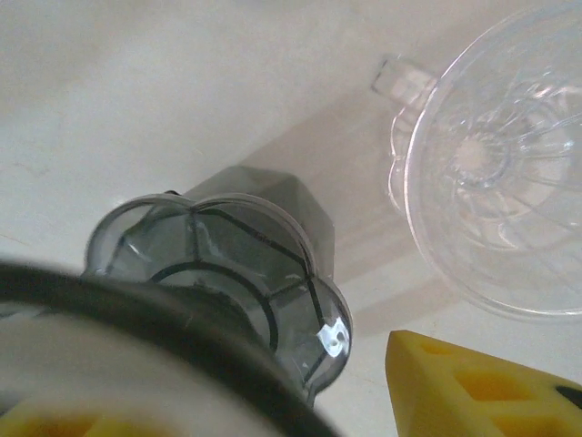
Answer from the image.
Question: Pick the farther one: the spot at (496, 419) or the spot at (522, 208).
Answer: the spot at (522, 208)

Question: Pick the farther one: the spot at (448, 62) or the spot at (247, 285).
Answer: the spot at (448, 62)

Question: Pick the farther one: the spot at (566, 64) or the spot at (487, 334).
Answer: the spot at (487, 334)

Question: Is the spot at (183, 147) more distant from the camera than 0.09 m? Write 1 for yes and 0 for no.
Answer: 1

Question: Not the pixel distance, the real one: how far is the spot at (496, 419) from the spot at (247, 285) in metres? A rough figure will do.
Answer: 0.07 m

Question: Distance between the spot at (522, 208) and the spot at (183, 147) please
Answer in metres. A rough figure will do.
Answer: 0.19 m

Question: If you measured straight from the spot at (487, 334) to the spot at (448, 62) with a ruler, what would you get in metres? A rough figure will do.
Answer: 0.16 m

